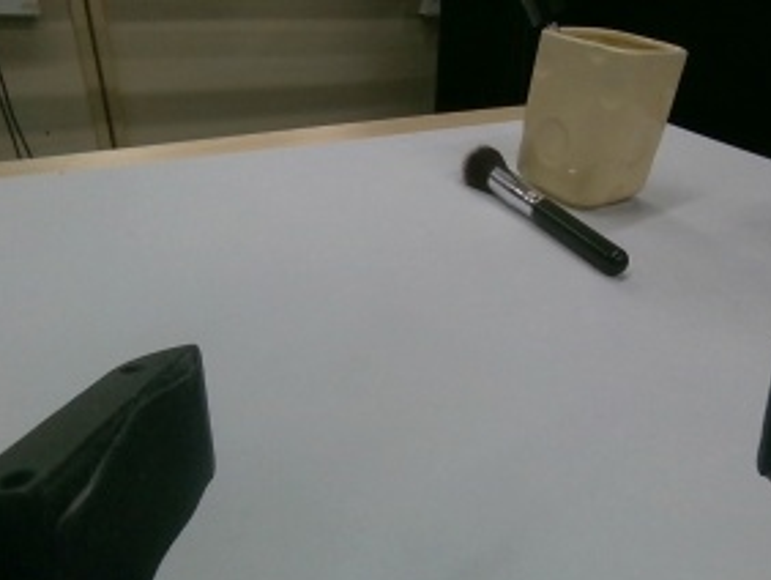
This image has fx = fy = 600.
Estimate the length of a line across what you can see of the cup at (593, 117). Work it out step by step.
Real size ~ 9.6 cm
Opposite edges: (526, 103), (659, 132)
Size in the image = sqrt((659 - 526)**2 + (132 - 103)**2) = 136 px
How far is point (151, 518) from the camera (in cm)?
7.2
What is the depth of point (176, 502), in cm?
7.8
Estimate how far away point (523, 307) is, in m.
0.314
